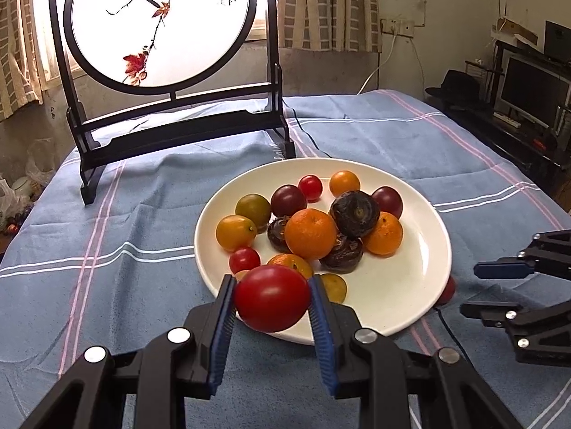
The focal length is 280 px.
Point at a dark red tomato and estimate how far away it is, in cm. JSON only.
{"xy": [273, 293], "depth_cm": 10.3}
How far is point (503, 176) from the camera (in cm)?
37.1
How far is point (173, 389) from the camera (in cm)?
5.7
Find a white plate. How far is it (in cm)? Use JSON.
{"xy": [394, 289], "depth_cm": 23.3}
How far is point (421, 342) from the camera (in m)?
0.20
